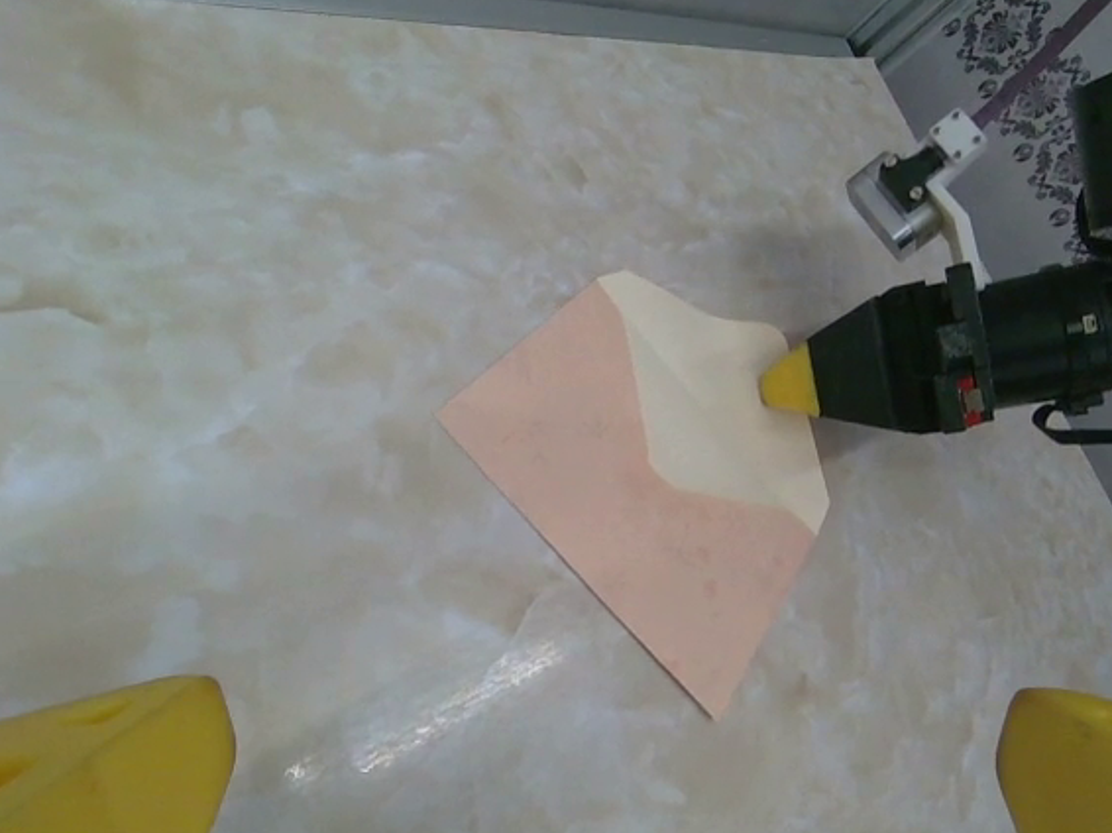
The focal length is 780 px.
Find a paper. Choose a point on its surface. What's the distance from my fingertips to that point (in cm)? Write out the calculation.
Where the fingertips would meet: pixel (616, 722), depth ~ 9.4 cm
Paper: pixel (625, 433), depth ~ 33.1 cm
Forward = object depth - fingertip depth = 33.1 - 9.4 = 23.7 cm
Right of the fingertips ~ 0.6 cm
Down from the fingertips ~ -3.7 cm
Distance = sqrt(forward**2 + right**2 + down**2) = sqrt(23.7**2 + 0.6**2 + (-3.7)**2) = 24.0 cm
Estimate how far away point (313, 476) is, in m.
0.250
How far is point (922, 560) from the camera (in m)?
0.419
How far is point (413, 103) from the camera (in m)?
0.329
